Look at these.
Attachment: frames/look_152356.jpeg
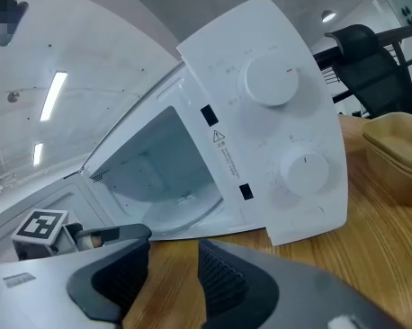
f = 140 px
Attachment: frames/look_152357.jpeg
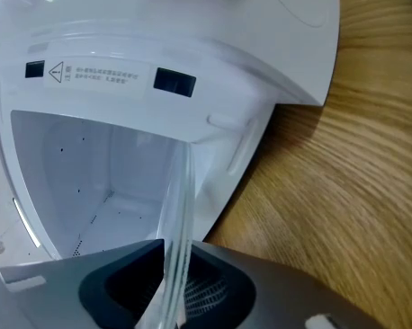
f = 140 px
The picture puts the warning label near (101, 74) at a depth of 6 cm.
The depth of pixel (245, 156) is 10 cm.
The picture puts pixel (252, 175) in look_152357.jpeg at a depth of 12 cm.
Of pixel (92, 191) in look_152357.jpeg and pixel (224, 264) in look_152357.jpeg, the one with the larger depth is pixel (92, 191) in look_152357.jpeg.
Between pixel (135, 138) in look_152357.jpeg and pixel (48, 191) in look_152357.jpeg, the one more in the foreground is pixel (48, 191) in look_152357.jpeg.
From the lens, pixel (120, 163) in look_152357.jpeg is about 32 cm away.
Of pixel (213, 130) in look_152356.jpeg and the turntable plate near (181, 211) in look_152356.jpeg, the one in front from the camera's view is pixel (213, 130) in look_152356.jpeg.
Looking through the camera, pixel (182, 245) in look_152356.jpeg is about 24 cm away.
